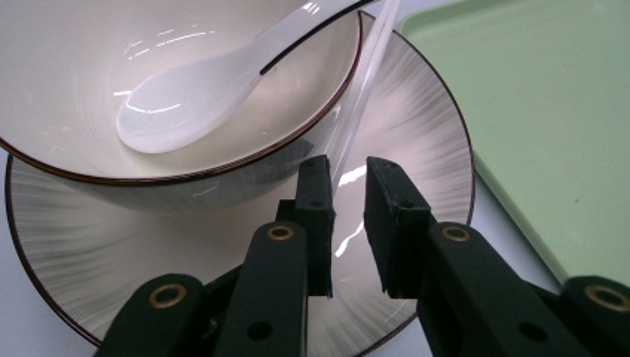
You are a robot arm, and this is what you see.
what's the real distance the surface at 367,145 to the surface at 165,106
In metres, please. A rough figure will do. Just the number.
0.10
how far is the surface at 67,183 from the surface at 608,201 in real life
In metres, please. A rough figure will do. Just the number.
0.24
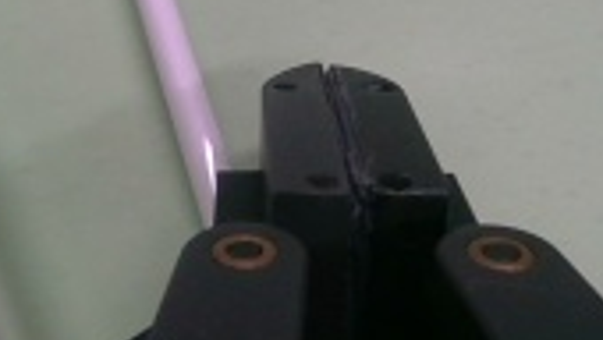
what's the real distance the surface at 597,182 to the surface at 150,129
In metres, please. A rough figure will do. Just the number.
0.07
how far is the surface at 97,54 from the surface at 37,239 in real life
In metres, please. A rough figure will do. Just the number.
0.03
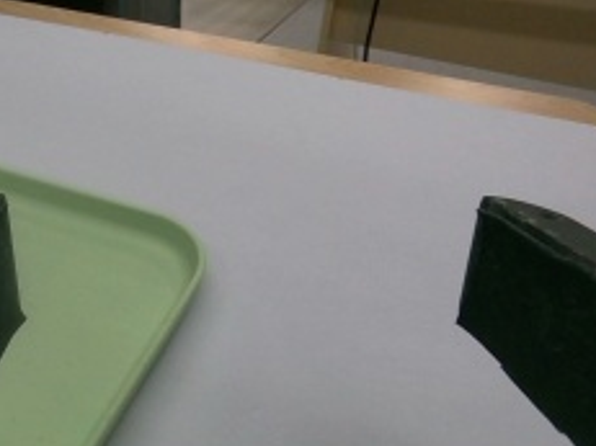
what's the real distance the surface at 295,148 to the surface at 421,88
In metres, please. A rough figure will do. Just the number.
0.20
how far is the surface at 140,302 from the surface at 450,431 in real life
In metres, please. A rough figure will do. Just the number.
0.12
